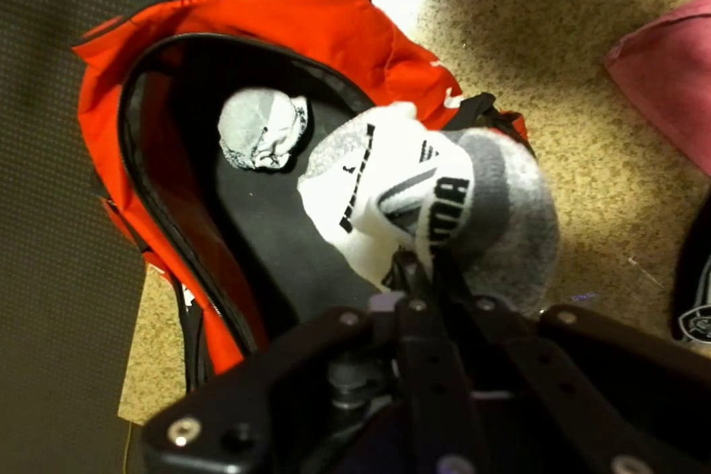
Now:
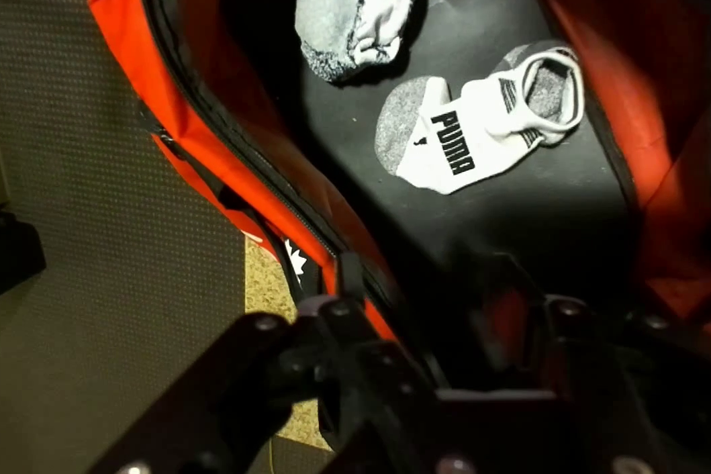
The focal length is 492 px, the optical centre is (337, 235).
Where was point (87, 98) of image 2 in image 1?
[1, 73]
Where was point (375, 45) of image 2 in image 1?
[272, 155]
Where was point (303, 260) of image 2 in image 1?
[191, 297]
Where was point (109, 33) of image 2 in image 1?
[88, 133]
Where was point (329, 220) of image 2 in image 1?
[214, 278]
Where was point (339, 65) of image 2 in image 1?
[244, 163]
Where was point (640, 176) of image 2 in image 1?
hidden
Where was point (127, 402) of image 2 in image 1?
out of view
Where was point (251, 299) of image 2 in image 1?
[143, 311]
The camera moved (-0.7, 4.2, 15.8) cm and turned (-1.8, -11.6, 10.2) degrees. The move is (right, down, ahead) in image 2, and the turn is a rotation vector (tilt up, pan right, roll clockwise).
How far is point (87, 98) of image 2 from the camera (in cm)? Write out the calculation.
In image 1: (1, 73)
Lens distortion: small
Corrected for the turn = (1, 73) rotated by (1.8, 11.6, -10.2) degrees = (107, 122)
Disparity in y = 122 − 98 = 24 px
Pixels from centre = 122 − 235 = -113 px
Depth = (focal length × move down − pixels from centre × move ahead) / disparity = (492 × 4.2 − (-113) × 15.8) / 24 = (2066.4 − (-1785.4)) / 24 = 3851.8 / 24 = 160.5 cm
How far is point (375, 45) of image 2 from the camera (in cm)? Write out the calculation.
In image 1: (272, 155)
Lens distortion: small
Corrected for the turn = (272, 155) rotated by (1.8, 11.6, -10.2) degrees = (357, 144)
Disparity in y = 144 − 45 = 99 px
Pixels from centre = 144 − 235 = -91 px
Depth = (focal length × move down − pixels from centre × move ahead) / disparity = (492 × 4.2 − (-91) × 15.8) / 99 = (2066.4 − (-1437.8)) / 99 = 3504.2 / 99 = 35.4 cm
